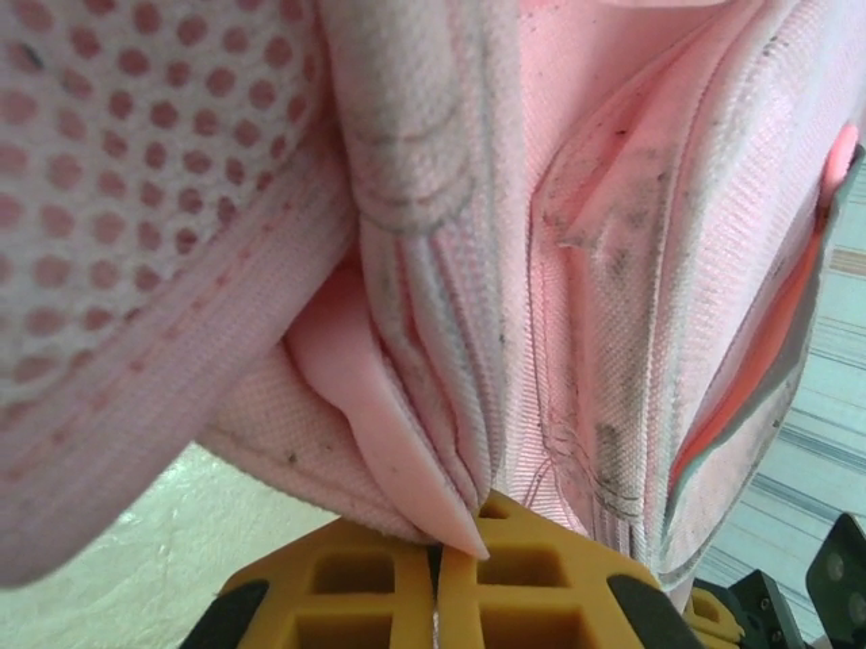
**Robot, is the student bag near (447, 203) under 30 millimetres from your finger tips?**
no

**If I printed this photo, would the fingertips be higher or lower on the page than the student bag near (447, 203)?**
lower

